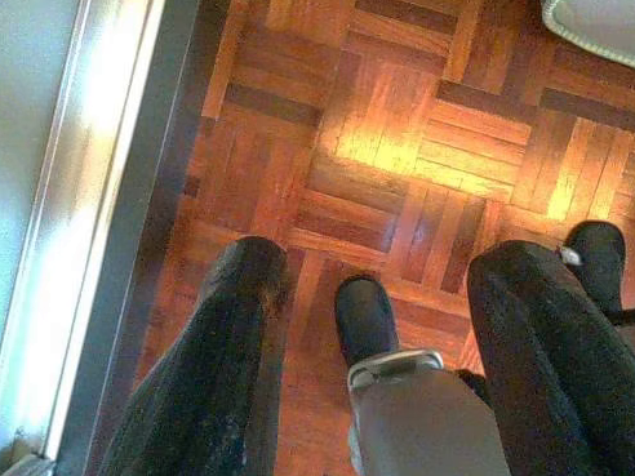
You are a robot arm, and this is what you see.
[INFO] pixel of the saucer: no saucer in view
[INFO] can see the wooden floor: yep
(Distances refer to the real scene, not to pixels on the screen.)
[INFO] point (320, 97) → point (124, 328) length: 35.5 centimeters
